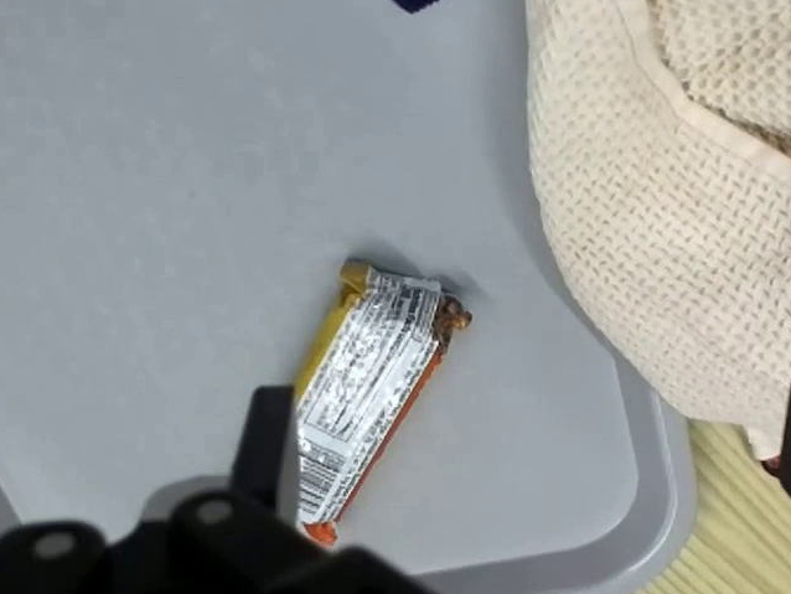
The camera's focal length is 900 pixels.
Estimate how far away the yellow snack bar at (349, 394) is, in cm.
32.9
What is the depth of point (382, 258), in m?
0.332
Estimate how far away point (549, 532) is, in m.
0.379
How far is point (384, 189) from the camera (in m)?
0.320
